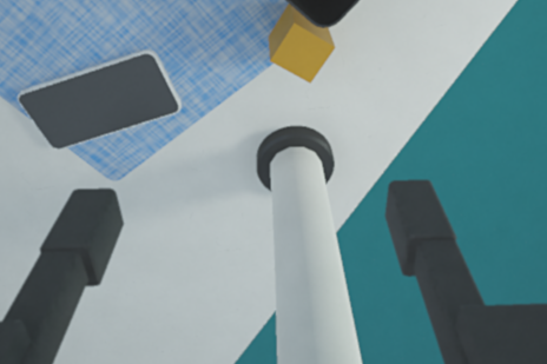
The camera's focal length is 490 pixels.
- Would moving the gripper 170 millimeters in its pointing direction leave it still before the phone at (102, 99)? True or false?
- true
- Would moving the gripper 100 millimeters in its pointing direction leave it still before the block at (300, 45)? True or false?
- true
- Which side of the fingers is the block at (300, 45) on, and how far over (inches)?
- 1.1 inches right
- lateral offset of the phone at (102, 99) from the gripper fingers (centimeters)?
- 17.5 centimeters left
